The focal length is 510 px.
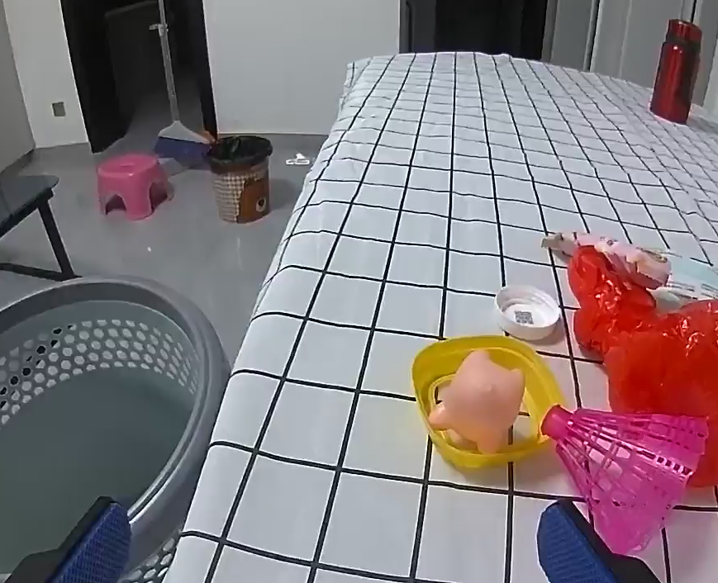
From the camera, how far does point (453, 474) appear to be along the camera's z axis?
21.4 cm

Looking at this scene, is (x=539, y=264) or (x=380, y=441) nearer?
(x=380, y=441)

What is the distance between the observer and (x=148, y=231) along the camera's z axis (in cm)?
186.8

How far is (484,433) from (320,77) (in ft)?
7.714

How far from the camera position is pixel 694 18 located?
1581 mm

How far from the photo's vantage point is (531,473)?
213mm

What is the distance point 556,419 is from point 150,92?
3.543 meters

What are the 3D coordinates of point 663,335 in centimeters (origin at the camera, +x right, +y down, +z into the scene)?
(12.8, 1.4, 18.5)

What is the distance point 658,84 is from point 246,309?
1.231m

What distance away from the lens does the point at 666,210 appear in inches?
17.14

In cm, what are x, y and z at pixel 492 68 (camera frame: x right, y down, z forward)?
(24.8, -42.2, 86.6)

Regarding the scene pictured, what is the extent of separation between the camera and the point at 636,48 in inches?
68.87

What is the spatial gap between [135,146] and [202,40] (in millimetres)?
795

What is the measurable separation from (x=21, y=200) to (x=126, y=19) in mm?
2103

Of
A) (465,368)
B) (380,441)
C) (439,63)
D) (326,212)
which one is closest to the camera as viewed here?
(465,368)

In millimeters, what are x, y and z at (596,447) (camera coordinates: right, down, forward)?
(97, 60, 182)

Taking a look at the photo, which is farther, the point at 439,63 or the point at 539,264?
the point at 439,63

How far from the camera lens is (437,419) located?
214mm

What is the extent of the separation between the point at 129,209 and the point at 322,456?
1999 mm

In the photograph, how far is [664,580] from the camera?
0.538 ft

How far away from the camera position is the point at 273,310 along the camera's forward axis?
0.989 ft

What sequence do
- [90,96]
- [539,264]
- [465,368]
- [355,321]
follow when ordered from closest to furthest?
[465,368], [355,321], [539,264], [90,96]

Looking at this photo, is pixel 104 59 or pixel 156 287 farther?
pixel 104 59
